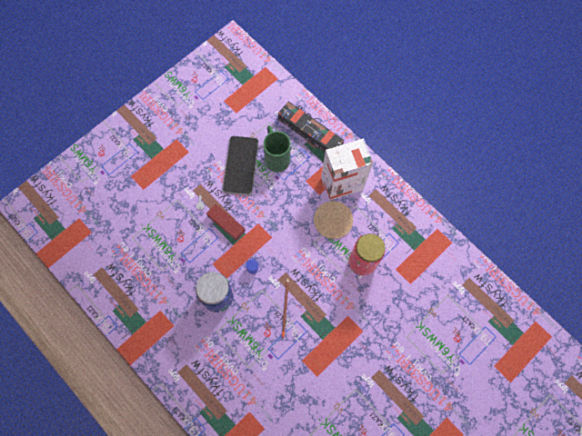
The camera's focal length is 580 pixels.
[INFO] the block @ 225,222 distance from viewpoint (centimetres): 144
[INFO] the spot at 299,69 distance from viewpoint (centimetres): 255
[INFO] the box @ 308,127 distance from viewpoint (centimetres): 150
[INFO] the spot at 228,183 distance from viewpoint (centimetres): 149
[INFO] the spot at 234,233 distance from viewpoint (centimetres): 143
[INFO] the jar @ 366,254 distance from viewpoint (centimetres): 129
